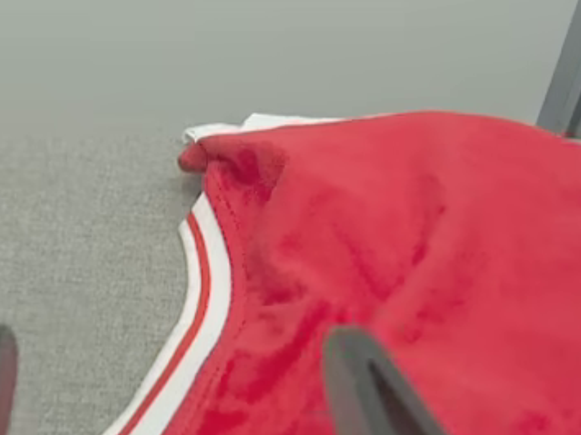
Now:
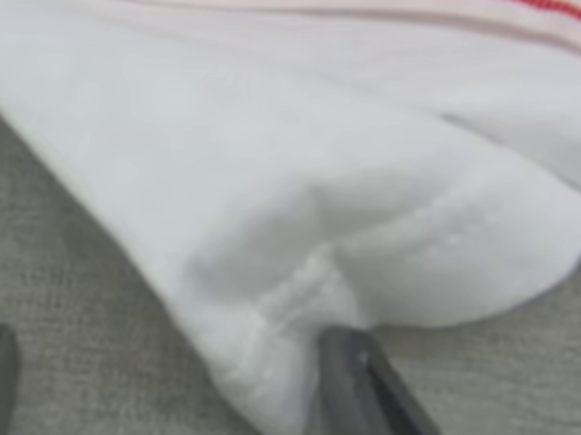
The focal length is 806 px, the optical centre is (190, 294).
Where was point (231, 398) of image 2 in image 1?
out of view
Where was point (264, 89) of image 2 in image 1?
out of view
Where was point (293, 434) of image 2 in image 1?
out of view
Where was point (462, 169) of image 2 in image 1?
out of view
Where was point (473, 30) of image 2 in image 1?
out of view
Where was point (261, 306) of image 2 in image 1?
out of view
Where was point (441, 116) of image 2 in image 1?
out of view
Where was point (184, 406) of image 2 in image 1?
out of view
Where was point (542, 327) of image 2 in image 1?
out of view
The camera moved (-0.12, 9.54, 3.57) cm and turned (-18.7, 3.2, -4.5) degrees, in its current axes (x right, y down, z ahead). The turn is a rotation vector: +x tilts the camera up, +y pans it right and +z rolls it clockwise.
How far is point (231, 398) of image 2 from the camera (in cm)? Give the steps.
In image 1: out of view, so can't triangulate
Depth by eye: about 10.1 cm
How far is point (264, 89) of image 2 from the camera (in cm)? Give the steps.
In image 1: out of view, so can't triangulate
Depth by eye: about 9.7 cm
